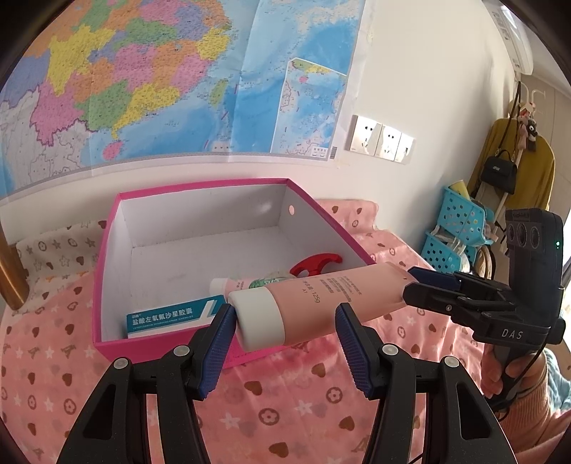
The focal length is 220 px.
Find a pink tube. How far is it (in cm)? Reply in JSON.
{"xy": [321, 296], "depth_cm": 12.9}
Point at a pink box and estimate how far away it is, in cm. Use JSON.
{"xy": [107, 271], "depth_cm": 17.1}
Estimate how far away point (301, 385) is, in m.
0.215
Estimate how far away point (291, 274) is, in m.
0.337
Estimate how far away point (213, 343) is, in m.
0.082
